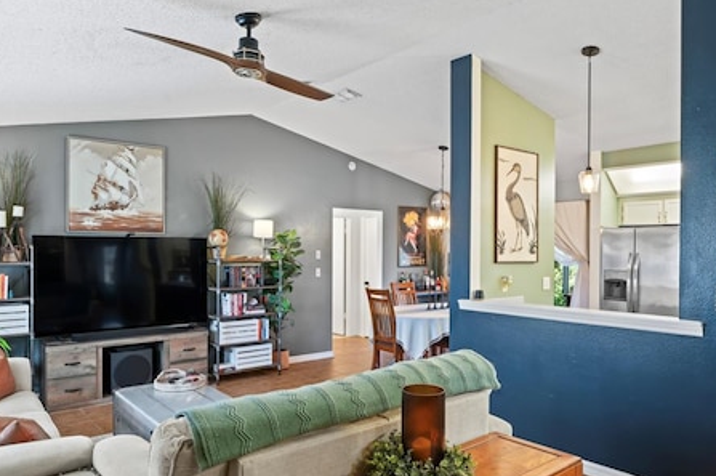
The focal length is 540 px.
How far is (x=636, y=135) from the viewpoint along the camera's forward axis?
17.3 ft

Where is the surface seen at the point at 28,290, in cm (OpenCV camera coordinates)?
(-298, 48, 493)

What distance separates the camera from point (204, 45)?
354 cm

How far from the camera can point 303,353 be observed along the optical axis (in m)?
6.83

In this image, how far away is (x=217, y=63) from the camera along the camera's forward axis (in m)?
3.92

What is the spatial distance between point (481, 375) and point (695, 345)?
4.68 ft

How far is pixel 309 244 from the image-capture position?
6.91 meters

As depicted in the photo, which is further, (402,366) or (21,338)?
(21,338)

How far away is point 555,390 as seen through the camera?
3400 mm

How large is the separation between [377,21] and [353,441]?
104 inches

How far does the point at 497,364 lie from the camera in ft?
12.3

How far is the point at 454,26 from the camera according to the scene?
357 cm

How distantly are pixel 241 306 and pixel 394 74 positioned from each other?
2.97 metres

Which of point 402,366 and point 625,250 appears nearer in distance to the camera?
point 402,366

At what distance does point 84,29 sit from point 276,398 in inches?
96.5

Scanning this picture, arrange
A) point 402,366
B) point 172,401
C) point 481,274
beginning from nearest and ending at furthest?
point 402,366
point 172,401
point 481,274

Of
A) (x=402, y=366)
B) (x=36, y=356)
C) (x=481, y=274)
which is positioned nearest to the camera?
(x=402, y=366)

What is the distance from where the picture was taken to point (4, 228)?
4857 millimetres

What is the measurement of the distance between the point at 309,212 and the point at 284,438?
17.9 feet

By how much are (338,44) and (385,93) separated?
142 centimetres

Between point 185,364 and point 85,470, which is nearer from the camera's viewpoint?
point 85,470

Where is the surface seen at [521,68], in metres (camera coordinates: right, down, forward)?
(1.25, -1.30, 4.13)

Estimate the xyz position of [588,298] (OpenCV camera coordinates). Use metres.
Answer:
(2.69, 0.71, 6.16)
